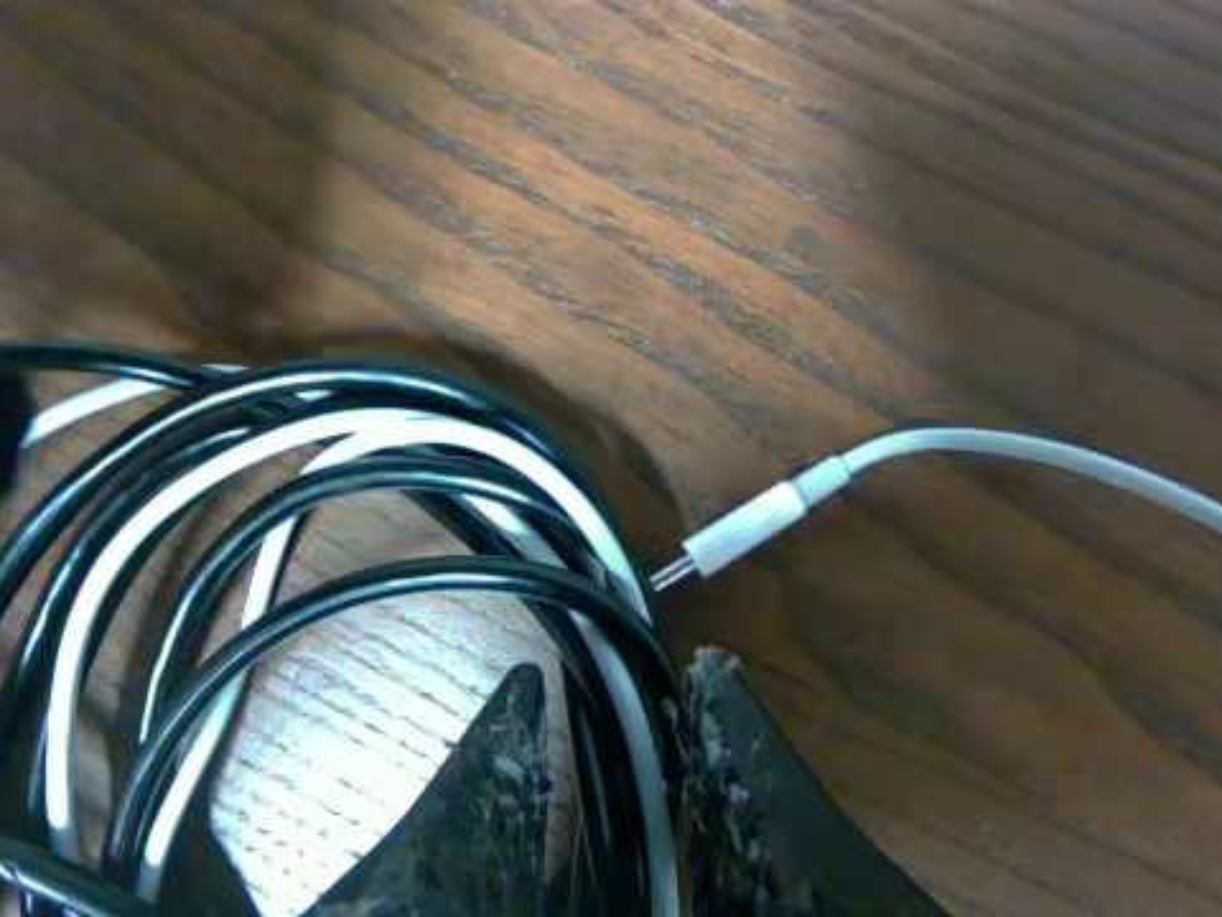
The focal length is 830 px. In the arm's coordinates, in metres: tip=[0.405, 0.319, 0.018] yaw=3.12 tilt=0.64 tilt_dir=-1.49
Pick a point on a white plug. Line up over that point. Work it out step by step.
White plug: pixel (742, 541)
Where the gripper would land: (606, 744)
Gap right in the picture ≈ 0.018 m
Gap up in the picture ≈ 0.026 m
Picture right, in the arm's axes = (cos(yaw), sin(yaw)) = (cos(3.12), sin(3.12)) = (-1.000, 0.022)
Picture up, in the arm's axes = (-sin(yaw), cos(yaw)) = (-0.022, -1.000)
Move = gap right · picture right + gap up · picture up = 0.018 · (-1.000, 0.022) + 0.026 · (-0.022, -1.000) = (-0.019, -0.026) m
New position = tip + move = (0.405, 0.319) + (-0.019, -0.026) = (0.386, 0.293) m
Length of the move = √((-0.019)² + (-0.026)²) = 0.032 m
Lined up before moving (within 0.02 m)? 0.032 ≥ 0.02, so no
